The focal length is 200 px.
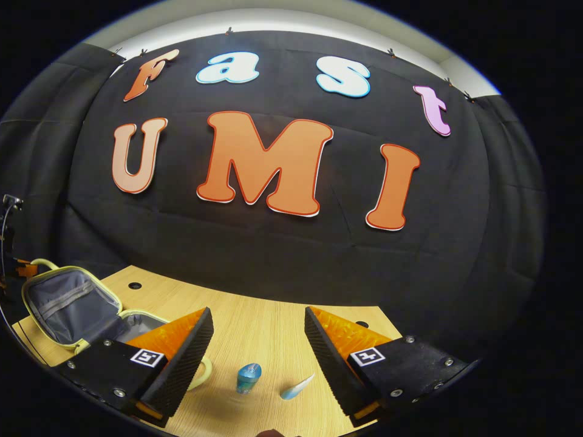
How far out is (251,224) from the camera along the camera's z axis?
1.808ft

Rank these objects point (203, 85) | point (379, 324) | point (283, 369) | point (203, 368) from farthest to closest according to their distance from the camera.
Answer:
point (379, 324)
point (203, 85)
point (283, 369)
point (203, 368)

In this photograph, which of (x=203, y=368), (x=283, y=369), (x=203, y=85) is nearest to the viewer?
(x=203, y=368)

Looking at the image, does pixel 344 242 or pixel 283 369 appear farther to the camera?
pixel 344 242

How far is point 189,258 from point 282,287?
341 millimetres

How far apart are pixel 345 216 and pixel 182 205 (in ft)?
1.617

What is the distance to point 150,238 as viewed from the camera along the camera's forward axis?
556mm

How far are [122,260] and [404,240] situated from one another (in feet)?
3.621

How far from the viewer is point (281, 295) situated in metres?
0.642

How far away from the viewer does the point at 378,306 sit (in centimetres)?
67.2

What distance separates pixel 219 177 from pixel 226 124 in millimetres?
186

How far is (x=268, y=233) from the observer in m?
0.561

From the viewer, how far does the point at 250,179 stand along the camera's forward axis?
516 millimetres

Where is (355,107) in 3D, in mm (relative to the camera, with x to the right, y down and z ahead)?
(215, -384, 484)

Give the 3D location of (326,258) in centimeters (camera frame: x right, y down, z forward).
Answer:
(11.2, 14.1, 59.1)

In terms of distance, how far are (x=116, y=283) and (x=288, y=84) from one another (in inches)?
38.91

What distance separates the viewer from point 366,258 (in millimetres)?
594

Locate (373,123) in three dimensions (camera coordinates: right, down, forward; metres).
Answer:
(0.265, -0.326, 0.494)

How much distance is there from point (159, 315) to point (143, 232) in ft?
1.140

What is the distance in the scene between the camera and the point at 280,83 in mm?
467

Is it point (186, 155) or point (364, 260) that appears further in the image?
point (364, 260)

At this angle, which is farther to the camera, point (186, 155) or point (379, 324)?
point (379, 324)

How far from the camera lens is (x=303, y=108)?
1.588ft
